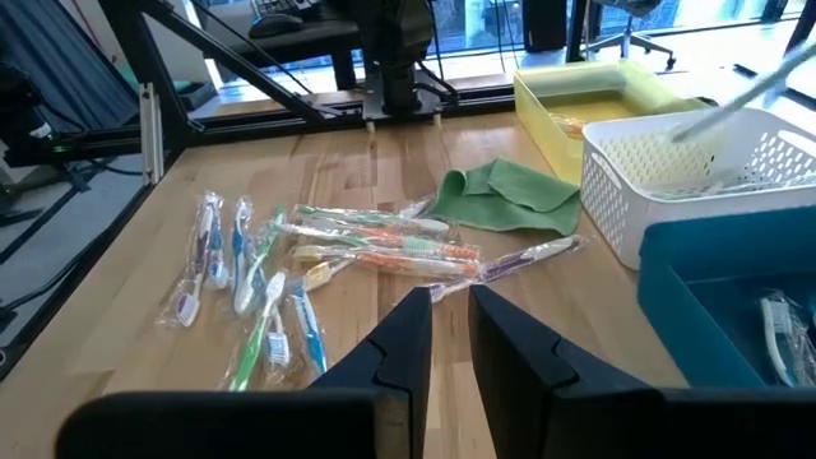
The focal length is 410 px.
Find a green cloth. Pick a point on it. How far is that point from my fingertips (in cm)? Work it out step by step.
Where the fingertips would meet: at (456, 299), depth ≈ 10.9 cm
Green cloth: at (500, 196), depth ≈ 47.5 cm
Forward = object depth - fingertip depth = 47.5 - 10.9 = 36.6 cm
Right of the fingertips ≈ 8.6 cm
Down from the fingertips ≈ -5.5 cm
Distance = sqrt(forward^2 + right^2 + down^2) = sqrt(36.6^2 + 8.6^2 + (-5.5)^2) = 38.0 cm
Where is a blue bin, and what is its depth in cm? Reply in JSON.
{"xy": [718, 259], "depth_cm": 34.6}
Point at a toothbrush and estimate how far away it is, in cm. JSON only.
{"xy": [188, 304], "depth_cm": 38.0}
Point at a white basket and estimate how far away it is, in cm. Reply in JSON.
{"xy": [658, 180], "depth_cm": 46.3}
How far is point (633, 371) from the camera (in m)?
0.301
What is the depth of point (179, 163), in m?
0.624
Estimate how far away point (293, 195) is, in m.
0.526
